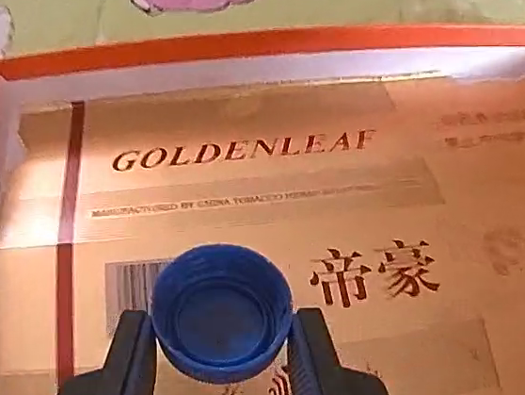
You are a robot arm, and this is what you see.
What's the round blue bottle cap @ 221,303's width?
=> 3.0cm, roughly.
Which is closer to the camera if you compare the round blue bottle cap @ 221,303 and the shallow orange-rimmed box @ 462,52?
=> Should be the round blue bottle cap.
